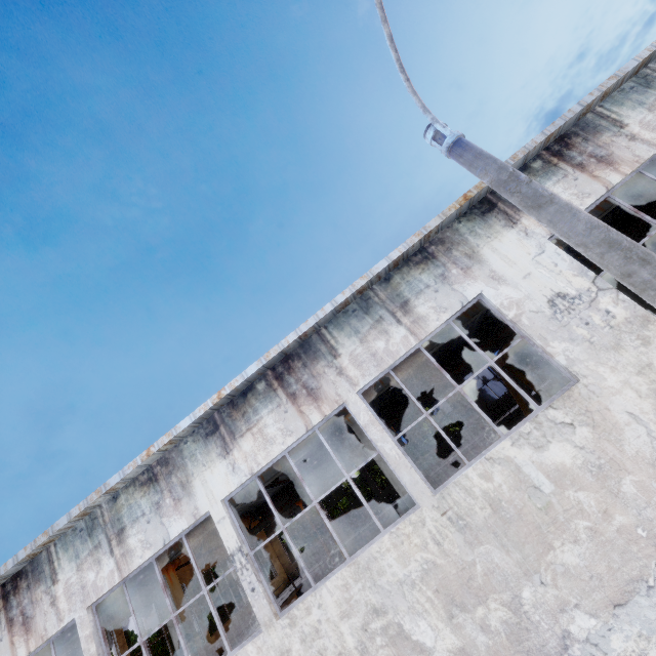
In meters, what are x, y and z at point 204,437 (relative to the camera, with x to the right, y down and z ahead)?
(-3.15, 2.78, 8.37)

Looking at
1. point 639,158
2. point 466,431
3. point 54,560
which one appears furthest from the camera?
point 466,431

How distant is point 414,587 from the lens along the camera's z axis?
623 centimetres

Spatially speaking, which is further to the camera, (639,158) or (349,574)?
(639,158)

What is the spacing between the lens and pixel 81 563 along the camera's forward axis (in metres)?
8.16

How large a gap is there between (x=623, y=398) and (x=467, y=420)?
721 inches

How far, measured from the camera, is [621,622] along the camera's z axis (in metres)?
5.37

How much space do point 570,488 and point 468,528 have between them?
78.9 inches

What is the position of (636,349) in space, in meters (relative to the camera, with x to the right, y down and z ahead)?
(6.11, 0.42, 6.51)

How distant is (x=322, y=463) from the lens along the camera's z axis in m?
22.8

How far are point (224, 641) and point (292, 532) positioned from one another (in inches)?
1043

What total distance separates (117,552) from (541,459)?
987cm

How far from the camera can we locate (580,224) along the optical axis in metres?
3.09

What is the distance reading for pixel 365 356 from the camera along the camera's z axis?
7922 millimetres

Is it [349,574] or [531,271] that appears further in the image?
[531,271]

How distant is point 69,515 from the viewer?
8195 mm

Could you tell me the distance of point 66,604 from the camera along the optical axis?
26.0 ft

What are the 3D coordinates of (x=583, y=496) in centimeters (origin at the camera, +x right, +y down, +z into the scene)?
(468, 308, 600)

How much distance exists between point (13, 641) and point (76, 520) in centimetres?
302

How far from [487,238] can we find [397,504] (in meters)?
18.4

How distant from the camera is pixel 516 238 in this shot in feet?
25.8

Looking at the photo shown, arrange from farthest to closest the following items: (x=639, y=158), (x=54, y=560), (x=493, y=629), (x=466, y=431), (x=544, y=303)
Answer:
(x=466, y=431)
(x=54, y=560)
(x=639, y=158)
(x=544, y=303)
(x=493, y=629)
